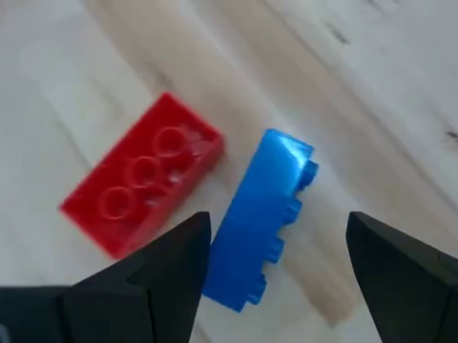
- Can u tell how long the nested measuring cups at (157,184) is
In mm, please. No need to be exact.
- I can't find the nested measuring cups in this picture.
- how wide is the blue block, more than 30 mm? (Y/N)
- N
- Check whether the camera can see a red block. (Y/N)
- Y
